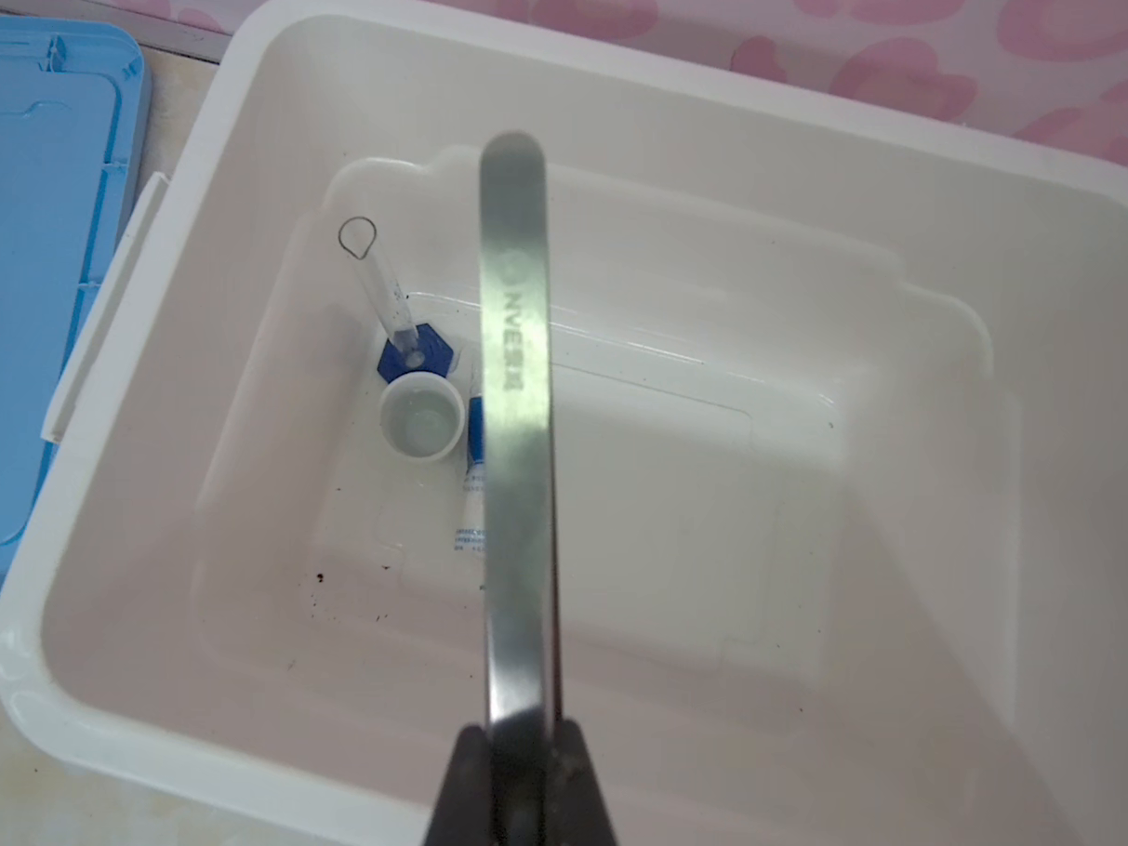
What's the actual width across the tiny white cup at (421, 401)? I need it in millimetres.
44 millimetres

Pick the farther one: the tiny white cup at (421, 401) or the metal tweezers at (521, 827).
The tiny white cup

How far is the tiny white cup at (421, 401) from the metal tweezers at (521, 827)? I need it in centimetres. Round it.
26 centimetres

